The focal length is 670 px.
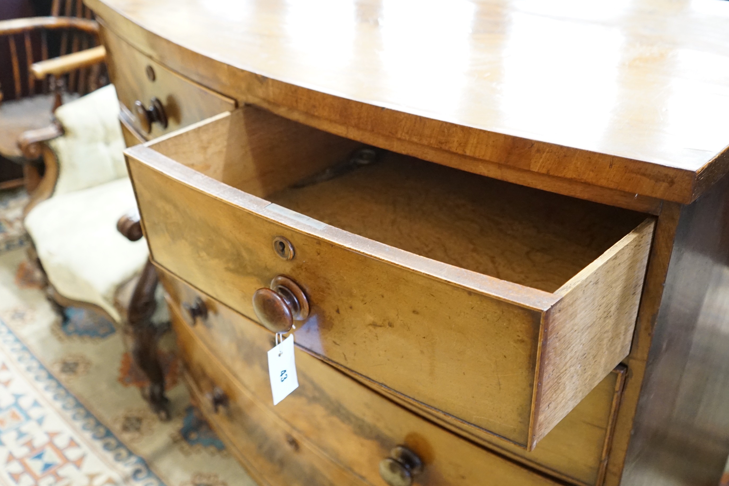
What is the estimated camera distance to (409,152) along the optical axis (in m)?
0.57

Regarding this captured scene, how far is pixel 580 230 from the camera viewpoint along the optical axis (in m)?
0.66

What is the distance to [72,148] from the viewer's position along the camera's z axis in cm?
148

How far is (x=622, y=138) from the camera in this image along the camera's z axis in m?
0.49

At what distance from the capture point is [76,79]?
212 centimetres

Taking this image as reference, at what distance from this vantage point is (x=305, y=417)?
84 cm

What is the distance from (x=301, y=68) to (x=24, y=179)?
194cm

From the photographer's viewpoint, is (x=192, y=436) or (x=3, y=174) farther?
(x=3, y=174)

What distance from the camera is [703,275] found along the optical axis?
56cm

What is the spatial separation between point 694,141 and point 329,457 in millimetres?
571

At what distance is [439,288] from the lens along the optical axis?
0.45m

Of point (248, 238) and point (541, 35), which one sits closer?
point (248, 238)

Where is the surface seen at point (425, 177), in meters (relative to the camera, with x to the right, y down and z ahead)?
(0.07, -0.08, 0.81)

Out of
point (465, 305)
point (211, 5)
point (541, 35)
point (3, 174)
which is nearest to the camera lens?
point (465, 305)

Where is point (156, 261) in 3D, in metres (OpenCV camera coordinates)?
(-0.22, 0.02, 0.73)

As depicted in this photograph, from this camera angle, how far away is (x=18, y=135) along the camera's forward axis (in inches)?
70.2

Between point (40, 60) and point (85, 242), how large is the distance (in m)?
1.27

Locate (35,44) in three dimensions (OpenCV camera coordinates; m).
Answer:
(-1.09, -0.66, 2.25)

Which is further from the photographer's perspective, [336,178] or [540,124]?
[336,178]

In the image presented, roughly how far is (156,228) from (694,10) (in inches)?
26.1

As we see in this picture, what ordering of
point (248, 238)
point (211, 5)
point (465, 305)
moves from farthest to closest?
point (211, 5), point (248, 238), point (465, 305)

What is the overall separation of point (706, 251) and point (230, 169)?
1.54 feet

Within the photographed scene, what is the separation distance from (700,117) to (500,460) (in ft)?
1.14
